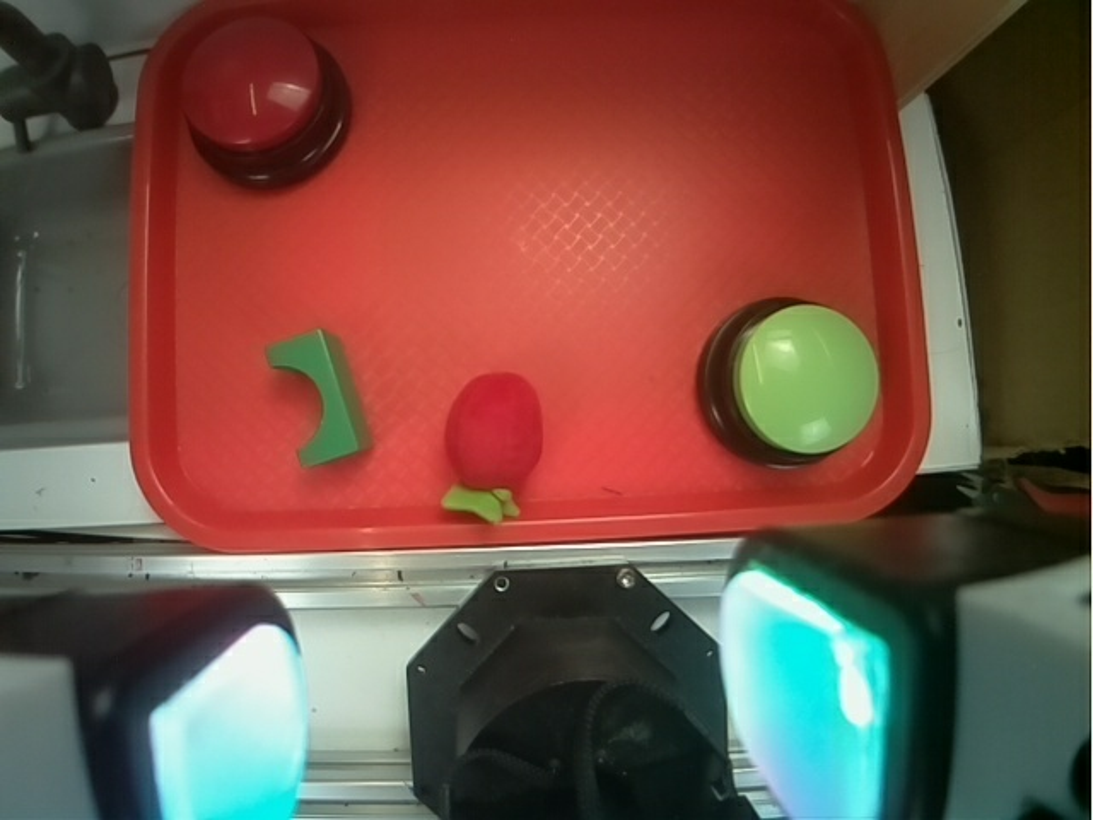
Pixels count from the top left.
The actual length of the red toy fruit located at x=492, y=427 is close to 6.6 cm.
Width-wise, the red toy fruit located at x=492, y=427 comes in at 4.3 cm.
